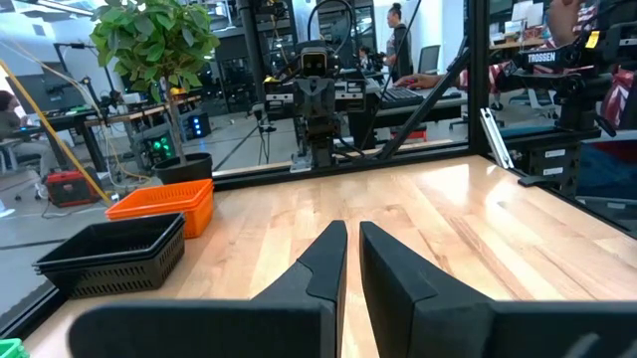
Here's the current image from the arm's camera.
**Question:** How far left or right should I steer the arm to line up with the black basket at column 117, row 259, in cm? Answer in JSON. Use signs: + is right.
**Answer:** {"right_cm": -26.2}

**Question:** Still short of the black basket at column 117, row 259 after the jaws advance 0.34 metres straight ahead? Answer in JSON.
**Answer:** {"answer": false}

